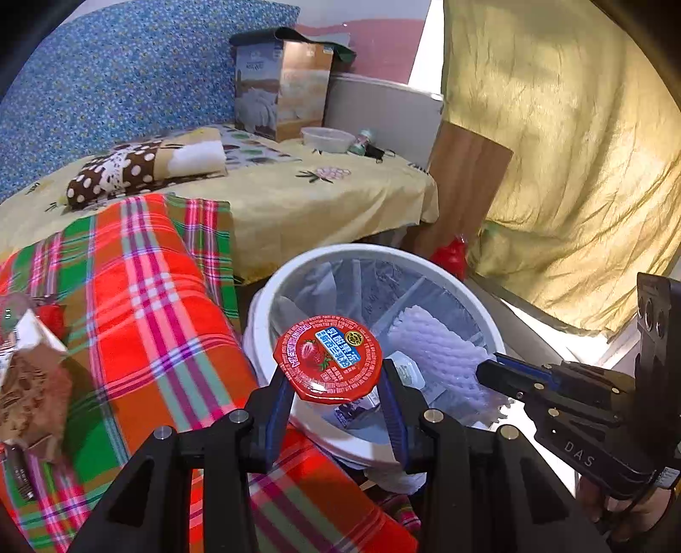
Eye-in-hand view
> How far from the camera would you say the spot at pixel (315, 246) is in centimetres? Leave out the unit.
66.6
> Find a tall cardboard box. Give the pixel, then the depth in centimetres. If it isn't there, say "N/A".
(280, 87), 79.9 centimeters
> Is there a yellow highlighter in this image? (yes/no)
no
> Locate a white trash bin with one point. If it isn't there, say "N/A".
(481, 313)
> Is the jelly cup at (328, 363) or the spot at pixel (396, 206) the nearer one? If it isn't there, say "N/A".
jelly cup at (328, 363)
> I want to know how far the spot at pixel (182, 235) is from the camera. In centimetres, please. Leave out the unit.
36.7
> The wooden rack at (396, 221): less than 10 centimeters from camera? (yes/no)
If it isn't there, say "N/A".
N/A
